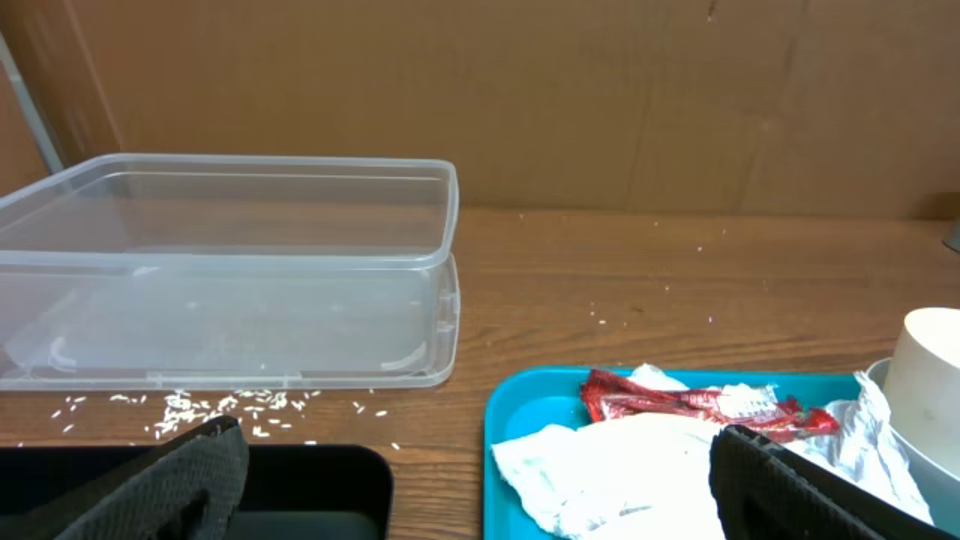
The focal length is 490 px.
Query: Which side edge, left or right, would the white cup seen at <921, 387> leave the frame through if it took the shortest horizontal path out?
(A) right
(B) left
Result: A
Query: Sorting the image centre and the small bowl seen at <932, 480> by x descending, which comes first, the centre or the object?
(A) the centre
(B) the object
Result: B
